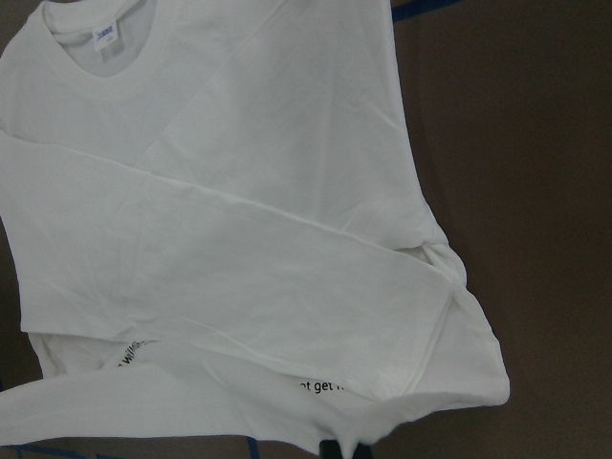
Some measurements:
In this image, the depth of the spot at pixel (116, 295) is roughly 476 millimeters.
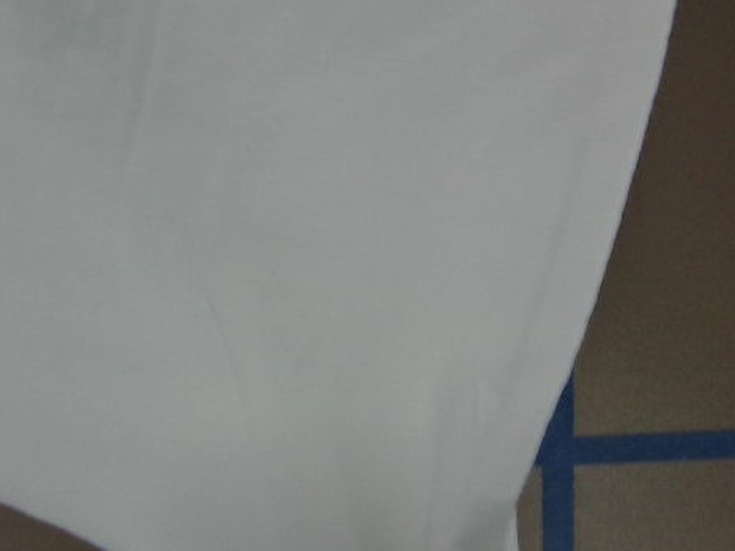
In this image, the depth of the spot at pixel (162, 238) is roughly 214 millimeters.
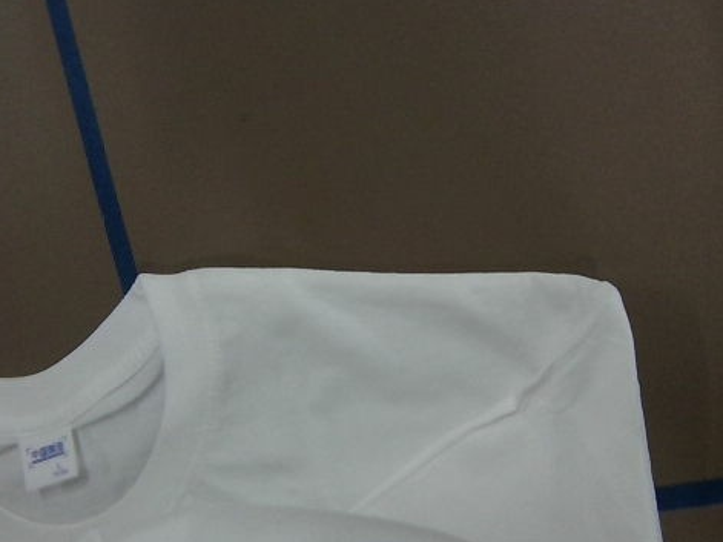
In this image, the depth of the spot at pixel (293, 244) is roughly 303 millimeters.
